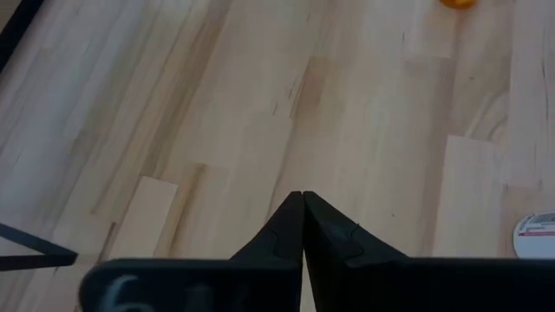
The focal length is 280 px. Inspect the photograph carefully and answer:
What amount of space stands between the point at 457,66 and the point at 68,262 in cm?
41.1

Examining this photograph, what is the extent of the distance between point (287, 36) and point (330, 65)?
61 mm

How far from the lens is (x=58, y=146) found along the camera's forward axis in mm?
307

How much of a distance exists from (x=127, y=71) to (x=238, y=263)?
0.35 meters

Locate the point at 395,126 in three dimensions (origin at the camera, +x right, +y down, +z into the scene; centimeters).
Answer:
(10.7, -3.0, 25.8)

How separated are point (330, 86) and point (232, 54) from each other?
0.12m

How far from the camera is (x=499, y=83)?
0.26m

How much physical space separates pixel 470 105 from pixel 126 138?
0.34m

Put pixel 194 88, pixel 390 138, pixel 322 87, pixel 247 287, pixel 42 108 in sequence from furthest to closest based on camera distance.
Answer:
pixel 42 108 > pixel 194 88 > pixel 322 87 > pixel 390 138 > pixel 247 287

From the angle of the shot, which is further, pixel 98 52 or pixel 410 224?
pixel 98 52

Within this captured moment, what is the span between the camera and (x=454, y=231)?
22.4 centimetres

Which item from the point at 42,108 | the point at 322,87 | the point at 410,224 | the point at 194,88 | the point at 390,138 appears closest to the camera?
the point at 410,224

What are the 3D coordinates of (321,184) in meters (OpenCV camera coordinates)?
(0.037, 0.023, 0.252)

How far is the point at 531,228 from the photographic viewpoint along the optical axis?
0.20 m

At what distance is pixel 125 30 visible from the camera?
34.4cm

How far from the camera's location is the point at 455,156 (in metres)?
0.24

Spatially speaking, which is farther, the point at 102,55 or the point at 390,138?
the point at 102,55

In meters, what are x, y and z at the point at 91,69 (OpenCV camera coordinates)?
(-0.226, -0.107, 0.334)

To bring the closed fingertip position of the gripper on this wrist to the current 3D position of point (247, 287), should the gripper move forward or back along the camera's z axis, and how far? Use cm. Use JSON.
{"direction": "back", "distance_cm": 7.6}

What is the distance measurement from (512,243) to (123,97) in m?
0.39

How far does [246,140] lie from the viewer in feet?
0.90

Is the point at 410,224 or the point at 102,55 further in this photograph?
the point at 102,55

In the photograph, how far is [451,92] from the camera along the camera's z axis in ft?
0.85

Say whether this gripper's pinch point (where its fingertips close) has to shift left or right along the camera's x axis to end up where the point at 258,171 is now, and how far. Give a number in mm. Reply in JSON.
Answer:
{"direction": "left", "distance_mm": 29}

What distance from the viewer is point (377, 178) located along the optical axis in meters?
0.25

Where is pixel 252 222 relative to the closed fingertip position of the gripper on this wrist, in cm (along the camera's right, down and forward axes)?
(-3.4, 3.8, 14.1)

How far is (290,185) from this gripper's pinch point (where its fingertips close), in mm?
146
